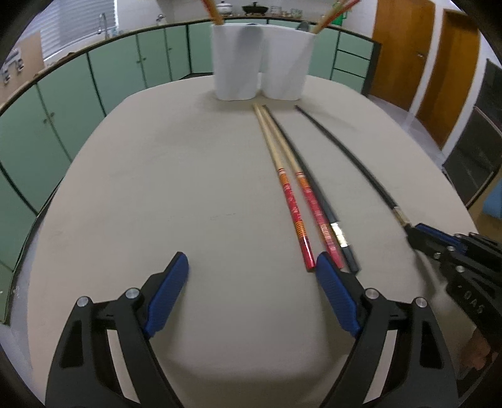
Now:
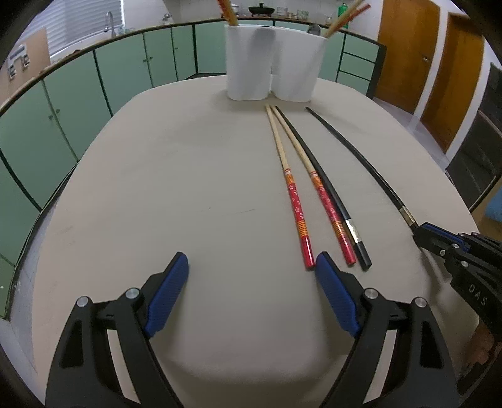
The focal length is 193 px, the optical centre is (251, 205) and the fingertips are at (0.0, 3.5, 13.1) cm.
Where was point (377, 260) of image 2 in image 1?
[368, 263]
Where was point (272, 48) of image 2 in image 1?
[259, 46]
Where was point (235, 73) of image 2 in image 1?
[222, 73]
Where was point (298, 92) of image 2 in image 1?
[288, 90]
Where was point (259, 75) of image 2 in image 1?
[247, 74]
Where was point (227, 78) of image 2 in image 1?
[214, 78]
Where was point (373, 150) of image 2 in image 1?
[365, 148]
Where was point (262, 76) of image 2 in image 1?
[250, 74]
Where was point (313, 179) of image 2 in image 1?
[299, 180]
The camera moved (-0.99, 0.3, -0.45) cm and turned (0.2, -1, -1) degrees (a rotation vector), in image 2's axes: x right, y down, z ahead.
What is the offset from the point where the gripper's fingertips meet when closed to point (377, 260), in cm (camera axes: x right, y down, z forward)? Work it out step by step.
Match in image 1: (368, 263)
Lens distortion: too large to triangulate
Estimated depth ≈ 12.0 cm
Right of the camera ≈ 9.6 cm
Down from the camera ≈ 4.1 cm
From the fingertips = (right, down, depth) - fingertips = (9.6, 4.1, 12.0) - (0.0, 3.5, 13.1) = (9.6, 0.6, -1.1) cm
Between the fingers? no
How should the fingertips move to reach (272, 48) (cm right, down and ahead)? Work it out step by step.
Match in image 1: (259, 46)
Lens distortion: too large to triangulate
Estimated depth ≈ 19.9 cm
Right of the camera ≈ 2.8 cm
Down from the camera ≈ -21.7 cm
From the fingertips = (right, down, depth) - fingertips = (2.8, -21.7, 19.9) - (0.0, 3.5, 13.1) = (2.8, -25.2, 6.8) cm
Between the fingers? no
